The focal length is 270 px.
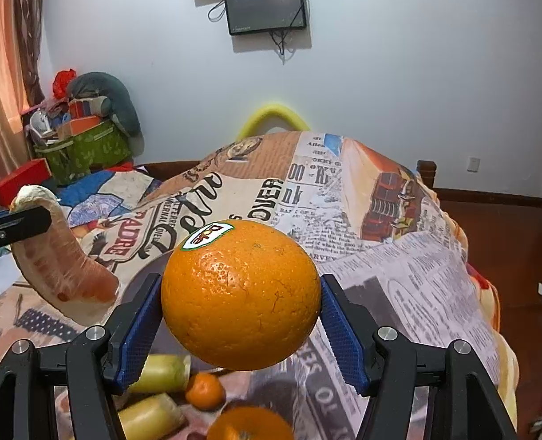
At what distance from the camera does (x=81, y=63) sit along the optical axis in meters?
1.36

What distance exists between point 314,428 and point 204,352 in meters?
0.17

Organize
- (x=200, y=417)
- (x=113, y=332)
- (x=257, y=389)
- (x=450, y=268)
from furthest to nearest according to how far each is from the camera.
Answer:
(x=450, y=268), (x=257, y=389), (x=200, y=417), (x=113, y=332)

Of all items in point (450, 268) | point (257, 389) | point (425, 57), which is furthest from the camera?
point (425, 57)

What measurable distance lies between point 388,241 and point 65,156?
1.71m

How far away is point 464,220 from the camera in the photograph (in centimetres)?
132.2

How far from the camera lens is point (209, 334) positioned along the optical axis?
84mm

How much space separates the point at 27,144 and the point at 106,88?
0.72 metres

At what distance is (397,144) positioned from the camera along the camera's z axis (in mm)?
1396

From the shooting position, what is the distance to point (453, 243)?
1.327ft

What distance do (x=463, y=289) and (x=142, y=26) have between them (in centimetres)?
184.0

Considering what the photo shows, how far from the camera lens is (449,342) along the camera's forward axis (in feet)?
0.79

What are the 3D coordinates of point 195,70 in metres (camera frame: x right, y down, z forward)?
(-0.404, -0.846, 1.343)

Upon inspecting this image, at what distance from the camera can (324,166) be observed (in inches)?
23.48

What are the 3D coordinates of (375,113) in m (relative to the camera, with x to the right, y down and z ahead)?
(0.577, -0.560, 1.328)

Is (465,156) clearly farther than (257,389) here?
Yes

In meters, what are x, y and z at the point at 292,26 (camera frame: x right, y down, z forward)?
(0.130, -0.917, 1.078)

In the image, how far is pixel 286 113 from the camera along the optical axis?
1.39 metres

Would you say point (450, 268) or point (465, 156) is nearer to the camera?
point (450, 268)

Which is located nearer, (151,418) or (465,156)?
(151,418)

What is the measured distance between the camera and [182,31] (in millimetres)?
1214

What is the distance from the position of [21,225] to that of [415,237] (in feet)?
1.57

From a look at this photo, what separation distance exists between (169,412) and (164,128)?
5.564ft
